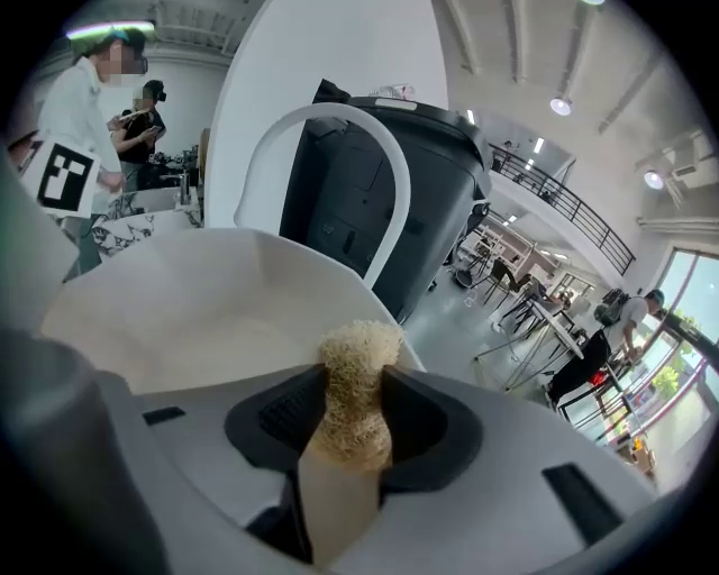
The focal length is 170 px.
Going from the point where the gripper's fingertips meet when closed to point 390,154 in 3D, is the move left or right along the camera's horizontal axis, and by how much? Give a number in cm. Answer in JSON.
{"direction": "right", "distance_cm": 3.7}

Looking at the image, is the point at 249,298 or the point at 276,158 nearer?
the point at 249,298

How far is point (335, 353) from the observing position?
0.102m

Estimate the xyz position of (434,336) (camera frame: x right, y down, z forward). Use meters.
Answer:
(0.686, 0.480, 1.423)

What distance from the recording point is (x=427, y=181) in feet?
1.363

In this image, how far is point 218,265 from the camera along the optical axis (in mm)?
142

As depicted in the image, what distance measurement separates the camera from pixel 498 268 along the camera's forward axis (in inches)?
90.00

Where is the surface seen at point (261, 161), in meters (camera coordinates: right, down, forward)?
(-0.122, -0.153, 0.167)

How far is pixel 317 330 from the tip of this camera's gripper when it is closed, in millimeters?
73

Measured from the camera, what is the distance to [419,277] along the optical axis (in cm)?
56.3

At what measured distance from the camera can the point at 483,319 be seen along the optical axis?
191.4 centimetres

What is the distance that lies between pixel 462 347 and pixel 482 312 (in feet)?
3.278

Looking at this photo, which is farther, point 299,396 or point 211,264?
point 211,264

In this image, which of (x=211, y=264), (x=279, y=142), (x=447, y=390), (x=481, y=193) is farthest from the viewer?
(x=481, y=193)

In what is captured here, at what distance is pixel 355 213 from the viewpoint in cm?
56.1

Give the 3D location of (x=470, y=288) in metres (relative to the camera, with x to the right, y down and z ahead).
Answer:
(1.847, 0.076, 2.506)

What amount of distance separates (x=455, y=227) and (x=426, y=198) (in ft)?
0.521

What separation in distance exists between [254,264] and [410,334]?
55.24 inches

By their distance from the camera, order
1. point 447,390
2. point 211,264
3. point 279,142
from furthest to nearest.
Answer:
point 279,142 > point 211,264 > point 447,390

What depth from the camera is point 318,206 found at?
65.2 centimetres

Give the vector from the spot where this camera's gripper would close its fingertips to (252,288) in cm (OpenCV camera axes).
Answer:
(-10.8, -4.8, 5.9)

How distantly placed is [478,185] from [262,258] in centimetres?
58.8

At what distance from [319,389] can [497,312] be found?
9.997ft

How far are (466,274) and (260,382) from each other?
10.778 feet

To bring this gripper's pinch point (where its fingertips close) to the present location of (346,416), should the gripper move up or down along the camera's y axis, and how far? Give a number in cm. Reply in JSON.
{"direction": "down", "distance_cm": 3.4}

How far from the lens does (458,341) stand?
4.775 feet
